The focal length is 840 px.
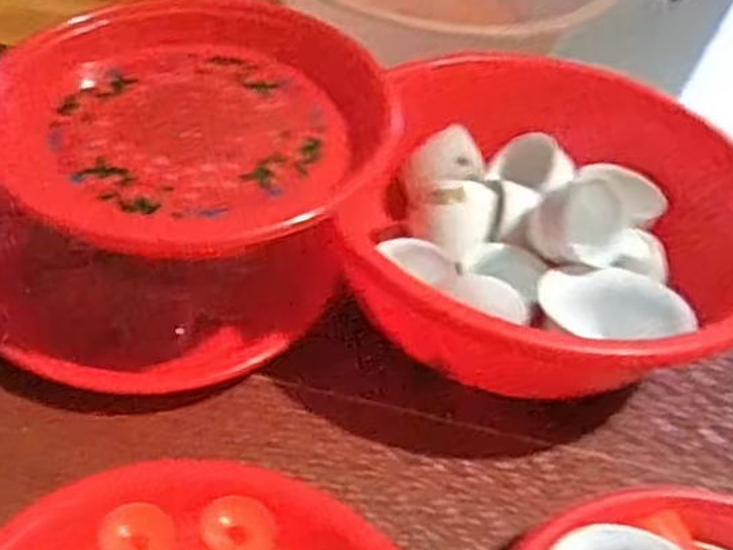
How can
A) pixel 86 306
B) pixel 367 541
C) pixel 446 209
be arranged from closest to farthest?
1. pixel 367 541
2. pixel 86 306
3. pixel 446 209

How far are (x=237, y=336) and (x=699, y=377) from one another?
0.289 meters

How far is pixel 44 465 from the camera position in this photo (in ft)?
1.516

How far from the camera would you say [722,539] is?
0.491 metres

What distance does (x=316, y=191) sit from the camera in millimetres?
494

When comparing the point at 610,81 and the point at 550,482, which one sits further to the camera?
the point at 610,81

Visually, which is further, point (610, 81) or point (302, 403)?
point (610, 81)

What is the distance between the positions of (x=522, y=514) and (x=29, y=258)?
328mm

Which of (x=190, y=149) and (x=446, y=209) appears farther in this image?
(x=446, y=209)

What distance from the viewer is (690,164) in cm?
61.2

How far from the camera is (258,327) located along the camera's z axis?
1.742 feet

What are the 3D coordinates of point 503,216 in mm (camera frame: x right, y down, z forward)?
(82, -35, 589)

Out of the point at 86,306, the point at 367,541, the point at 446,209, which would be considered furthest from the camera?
the point at 446,209

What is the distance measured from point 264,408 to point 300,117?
0.615ft

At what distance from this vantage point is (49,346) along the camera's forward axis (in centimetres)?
49.3

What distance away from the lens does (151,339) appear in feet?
1.697

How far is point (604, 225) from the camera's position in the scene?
594 millimetres

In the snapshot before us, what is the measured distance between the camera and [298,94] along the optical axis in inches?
22.46

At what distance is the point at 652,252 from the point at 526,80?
0.155m

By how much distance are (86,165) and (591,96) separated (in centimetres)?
35.1

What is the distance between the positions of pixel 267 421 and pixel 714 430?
0.268 meters

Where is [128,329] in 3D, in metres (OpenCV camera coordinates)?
(-0.153, 0.035, 0.514)

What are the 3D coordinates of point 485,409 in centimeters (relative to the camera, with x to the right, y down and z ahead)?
(6.8, 8.5, 53.7)
